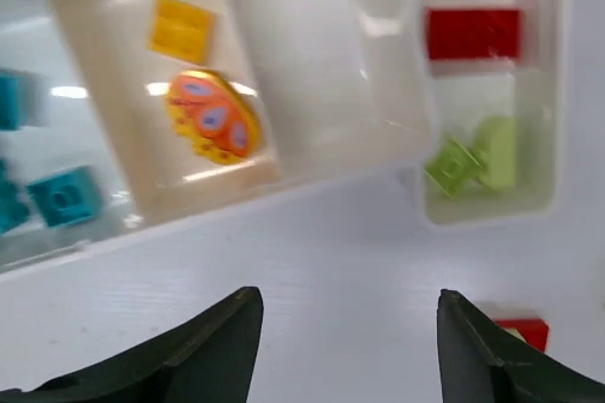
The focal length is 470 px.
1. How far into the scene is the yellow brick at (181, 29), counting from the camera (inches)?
The distance between the lens and the yellow brick at (181, 29) is 11.1 inches.
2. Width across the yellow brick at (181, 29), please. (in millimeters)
A grasp on the yellow brick at (181, 29) requires a jaw opening of about 36 millimeters.
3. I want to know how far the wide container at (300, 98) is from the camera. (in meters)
The wide container at (300, 98) lies at roughly 0.327 meters from the camera.
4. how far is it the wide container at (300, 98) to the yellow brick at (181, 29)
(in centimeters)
The distance of the wide container at (300, 98) from the yellow brick at (181, 29) is about 8.5 centimeters.
